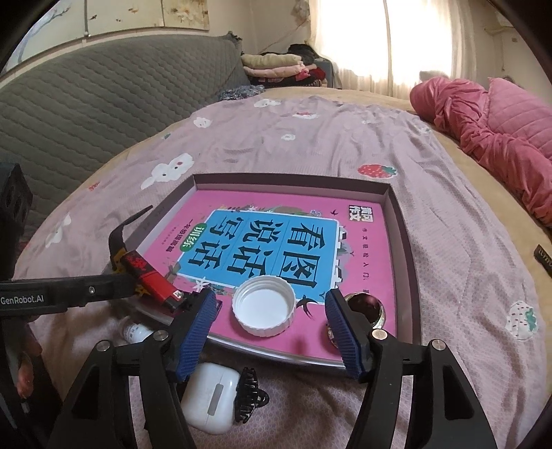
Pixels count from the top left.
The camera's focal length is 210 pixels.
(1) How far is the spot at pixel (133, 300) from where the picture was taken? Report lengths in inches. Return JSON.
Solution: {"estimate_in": 6.2}
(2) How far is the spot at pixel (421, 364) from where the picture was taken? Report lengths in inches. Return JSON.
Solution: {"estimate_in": 2.3}
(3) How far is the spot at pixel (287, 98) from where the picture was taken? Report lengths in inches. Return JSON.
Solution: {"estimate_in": 32.7}
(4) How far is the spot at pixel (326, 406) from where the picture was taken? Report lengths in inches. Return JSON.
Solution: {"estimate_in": 4.5}
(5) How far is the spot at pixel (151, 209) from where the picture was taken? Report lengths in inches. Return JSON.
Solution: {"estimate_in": 12.1}
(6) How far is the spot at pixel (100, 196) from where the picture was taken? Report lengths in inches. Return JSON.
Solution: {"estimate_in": 14.5}
